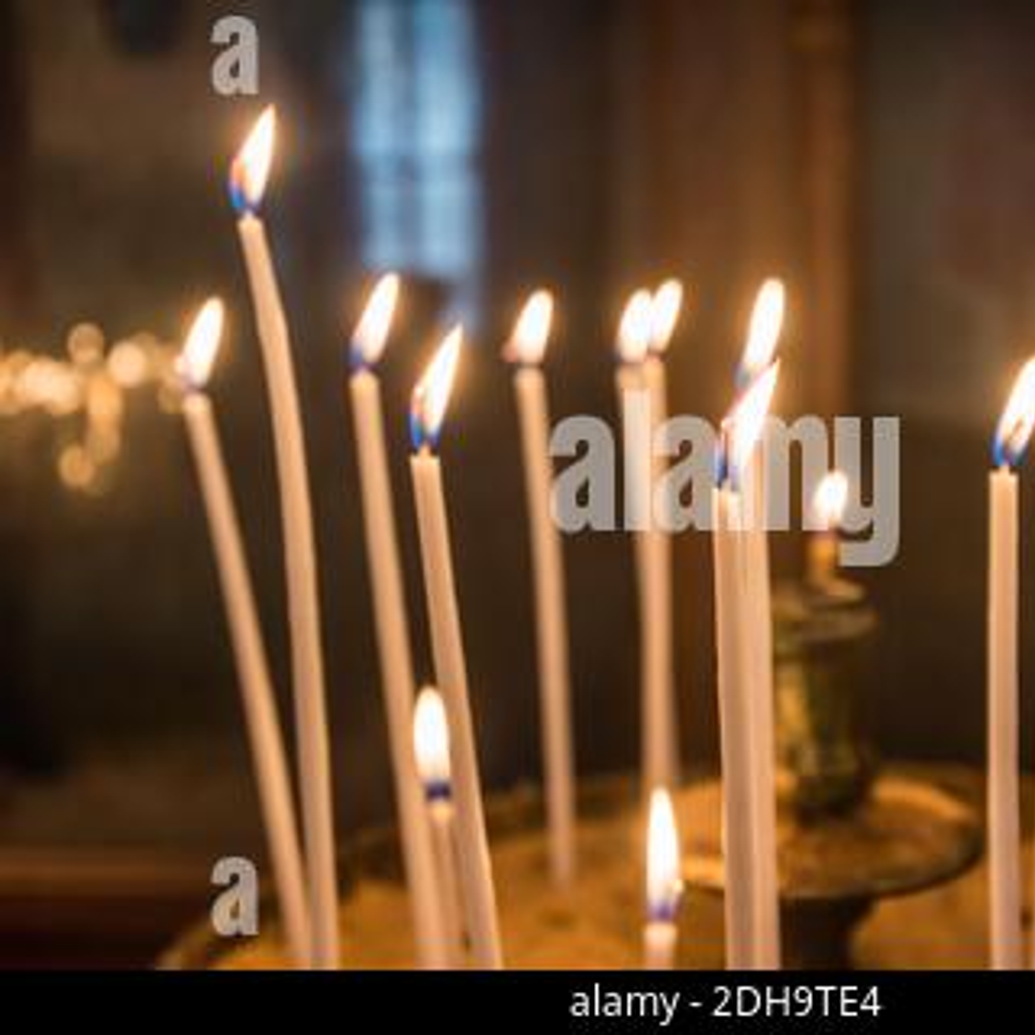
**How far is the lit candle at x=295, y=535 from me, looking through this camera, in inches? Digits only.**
23.8

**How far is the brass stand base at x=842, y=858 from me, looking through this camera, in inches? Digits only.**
25.7

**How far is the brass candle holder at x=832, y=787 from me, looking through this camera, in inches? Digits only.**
26.6

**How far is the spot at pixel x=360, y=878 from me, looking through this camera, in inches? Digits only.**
29.4

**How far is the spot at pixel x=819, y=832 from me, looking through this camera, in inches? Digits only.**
26.4

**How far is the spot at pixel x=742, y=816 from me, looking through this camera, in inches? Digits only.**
20.7

